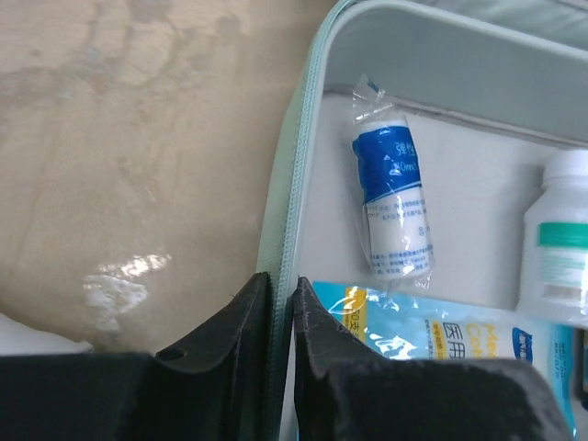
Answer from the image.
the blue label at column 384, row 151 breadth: 3.5 cm.
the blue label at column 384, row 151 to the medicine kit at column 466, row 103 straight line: 7.5 cm.
